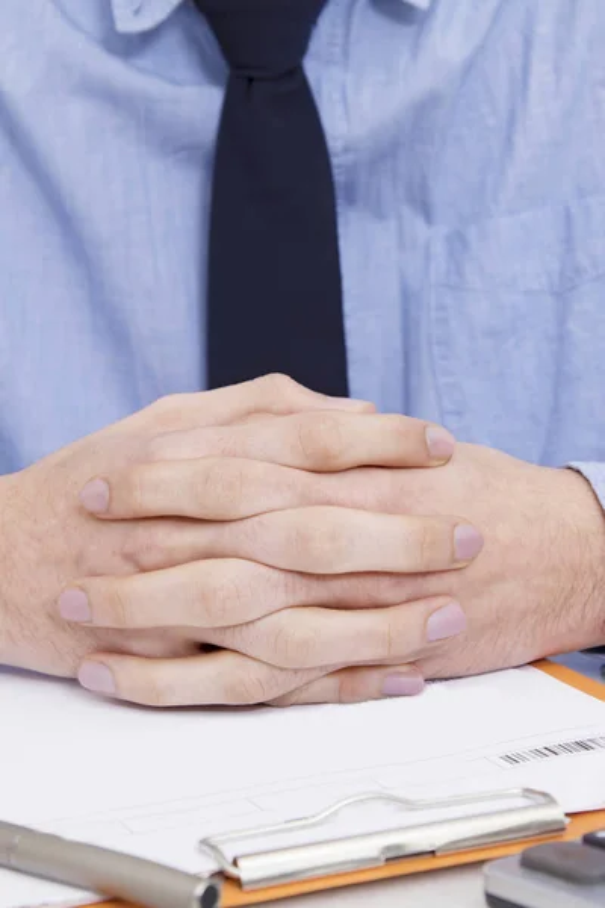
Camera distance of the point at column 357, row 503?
0.826 m.
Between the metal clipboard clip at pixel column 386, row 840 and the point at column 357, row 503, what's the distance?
0.234 m.
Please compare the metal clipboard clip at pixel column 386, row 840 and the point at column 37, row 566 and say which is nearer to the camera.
The metal clipboard clip at pixel column 386, row 840.
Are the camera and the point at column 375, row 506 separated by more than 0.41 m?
Yes.
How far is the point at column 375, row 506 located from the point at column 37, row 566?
0.155 m.
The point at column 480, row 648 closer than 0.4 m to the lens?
No.
